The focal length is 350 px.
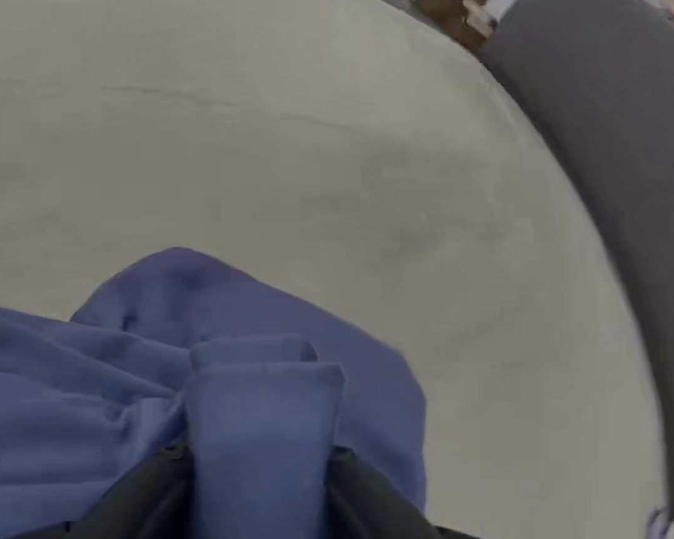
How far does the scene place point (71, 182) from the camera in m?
0.143

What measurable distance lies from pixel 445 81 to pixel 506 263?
375mm

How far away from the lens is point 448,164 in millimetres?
350

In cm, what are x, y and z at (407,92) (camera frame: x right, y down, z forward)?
(9.6, -21.9, 40.8)

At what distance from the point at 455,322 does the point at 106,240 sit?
214 millimetres

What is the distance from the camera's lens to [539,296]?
322 millimetres

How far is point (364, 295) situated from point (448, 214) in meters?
0.140

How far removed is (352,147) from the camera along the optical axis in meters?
0.275

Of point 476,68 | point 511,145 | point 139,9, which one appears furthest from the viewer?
point 476,68

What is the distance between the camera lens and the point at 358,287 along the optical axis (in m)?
0.202

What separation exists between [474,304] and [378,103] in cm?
22.3

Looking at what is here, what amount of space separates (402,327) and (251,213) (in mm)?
108

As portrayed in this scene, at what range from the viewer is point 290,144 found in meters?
0.239

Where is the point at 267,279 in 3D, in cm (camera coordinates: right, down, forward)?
(-3.4, 0.5, 17.4)

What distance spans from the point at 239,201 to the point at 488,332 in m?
0.194

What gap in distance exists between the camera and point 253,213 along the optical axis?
19.2 cm

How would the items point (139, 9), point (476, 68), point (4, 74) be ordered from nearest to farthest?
point (4, 74) → point (139, 9) → point (476, 68)

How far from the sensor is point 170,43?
243 mm

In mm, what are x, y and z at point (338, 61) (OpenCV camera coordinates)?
(11, -235, 362)

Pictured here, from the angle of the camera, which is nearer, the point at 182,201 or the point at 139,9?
the point at 182,201

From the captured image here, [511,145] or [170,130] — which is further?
[511,145]

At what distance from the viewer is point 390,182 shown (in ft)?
0.905

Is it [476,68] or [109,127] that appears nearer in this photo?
[109,127]
